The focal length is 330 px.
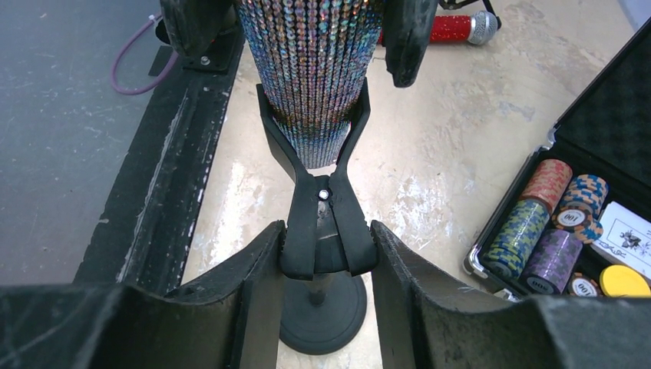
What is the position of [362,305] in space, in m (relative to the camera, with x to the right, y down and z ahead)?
(0.033, 0.125, 0.359)

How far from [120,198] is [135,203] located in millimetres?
20

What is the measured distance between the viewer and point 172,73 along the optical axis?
0.506 m

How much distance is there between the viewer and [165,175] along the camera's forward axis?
42.6 cm

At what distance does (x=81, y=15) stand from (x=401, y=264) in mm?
705

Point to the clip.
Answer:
[322,177]

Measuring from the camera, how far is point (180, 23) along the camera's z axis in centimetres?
6.4

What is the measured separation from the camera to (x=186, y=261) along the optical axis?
1.255 ft

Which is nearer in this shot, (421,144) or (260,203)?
(260,203)

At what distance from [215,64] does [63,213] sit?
11.28 inches

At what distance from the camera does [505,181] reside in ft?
1.477

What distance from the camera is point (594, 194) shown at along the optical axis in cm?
39.2

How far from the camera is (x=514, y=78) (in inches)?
21.27

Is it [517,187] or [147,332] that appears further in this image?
[517,187]

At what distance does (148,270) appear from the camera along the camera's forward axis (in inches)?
14.62

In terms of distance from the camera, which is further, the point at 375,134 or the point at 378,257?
the point at 375,134

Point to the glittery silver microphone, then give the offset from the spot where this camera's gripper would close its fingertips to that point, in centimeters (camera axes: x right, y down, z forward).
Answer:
(311, 69), offset (-0.4, -5.9, -5.7)

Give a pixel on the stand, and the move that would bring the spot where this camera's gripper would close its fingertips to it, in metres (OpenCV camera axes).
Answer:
(322, 311), offset (-0.008, 0.104, 0.205)

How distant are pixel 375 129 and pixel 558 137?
0.241m

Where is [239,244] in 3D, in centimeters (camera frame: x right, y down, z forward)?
(-11.0, 6.5, 39.5)
